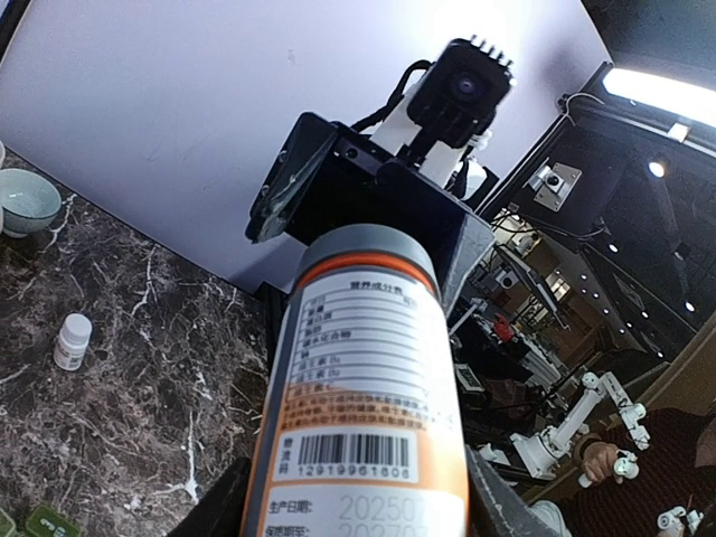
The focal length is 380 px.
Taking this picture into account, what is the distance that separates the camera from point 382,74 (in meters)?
0.62

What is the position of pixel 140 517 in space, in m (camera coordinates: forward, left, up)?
(0.259, 0.186, -0.220)

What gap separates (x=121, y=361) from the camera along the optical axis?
15.07 inches

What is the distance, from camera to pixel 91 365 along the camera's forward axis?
1.135ft

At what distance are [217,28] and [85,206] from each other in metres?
0.37

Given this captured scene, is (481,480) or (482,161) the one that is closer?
(481,480)

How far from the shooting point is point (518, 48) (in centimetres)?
63.0

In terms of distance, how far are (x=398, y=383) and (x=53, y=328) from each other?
16.92 inches

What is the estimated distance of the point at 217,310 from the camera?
600 millimetres

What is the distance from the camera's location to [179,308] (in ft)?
1.76

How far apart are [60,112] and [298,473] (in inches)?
29.78

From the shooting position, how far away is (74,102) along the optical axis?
0.52 m

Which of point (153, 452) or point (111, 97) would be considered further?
point (111, 97)

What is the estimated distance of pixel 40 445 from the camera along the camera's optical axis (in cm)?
23.7

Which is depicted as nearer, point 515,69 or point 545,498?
point 515,69

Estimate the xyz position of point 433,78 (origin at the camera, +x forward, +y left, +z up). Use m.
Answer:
(0.164, -0.040, 0.091)

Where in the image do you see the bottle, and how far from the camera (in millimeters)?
(364, 380), 77 millimeters
